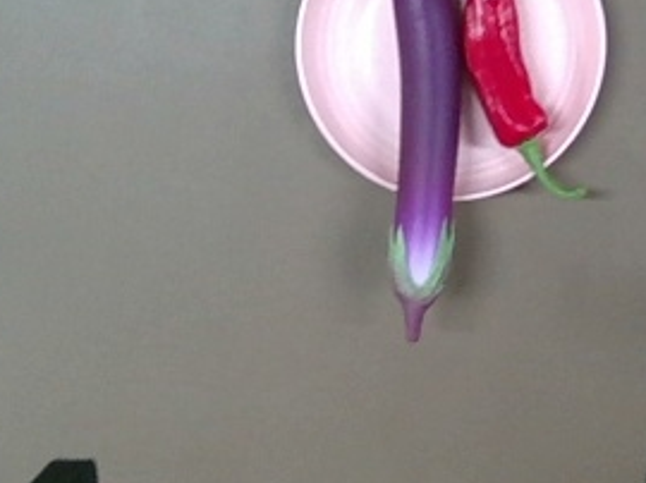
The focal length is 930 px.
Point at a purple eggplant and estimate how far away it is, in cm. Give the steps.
Location: (427, 8)
Opposite edges: (401, 138), (459, 139)
Apparent span = sqrt((459 - 401)^2 + (139 - 138)^2) = 58 px
Real span: about 3.5 cm
Depth = focal length * real span / apparent span = 930 * 3.5 / 58 = 56.1 cm
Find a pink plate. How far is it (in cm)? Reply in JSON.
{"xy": [345, 37], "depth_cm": 61.6}
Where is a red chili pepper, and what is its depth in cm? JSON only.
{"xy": [496, 60], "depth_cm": 58.1}
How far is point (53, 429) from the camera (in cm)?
67.1
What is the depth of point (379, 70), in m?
0.620
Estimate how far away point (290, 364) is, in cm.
65.4
